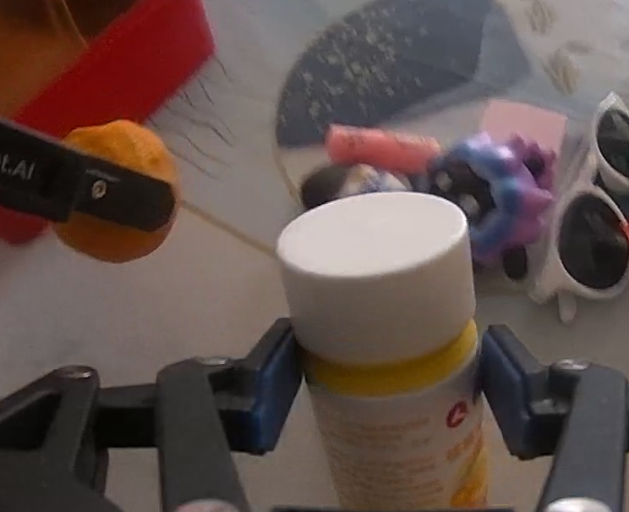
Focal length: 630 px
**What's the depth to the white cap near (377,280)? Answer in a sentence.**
The depth is 10.6 cm.

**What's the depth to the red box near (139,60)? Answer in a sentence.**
The depth is 33.1 cm.

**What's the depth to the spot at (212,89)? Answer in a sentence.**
The depth is 36.2 cm.

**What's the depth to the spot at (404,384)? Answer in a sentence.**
The depth is 11.4 cm.

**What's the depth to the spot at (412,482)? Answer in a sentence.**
The depth is 12.2 cm.

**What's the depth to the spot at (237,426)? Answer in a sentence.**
The depth is 9.8 cm.

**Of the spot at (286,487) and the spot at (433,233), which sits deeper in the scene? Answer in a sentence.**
My answer is the spot at (286,487).

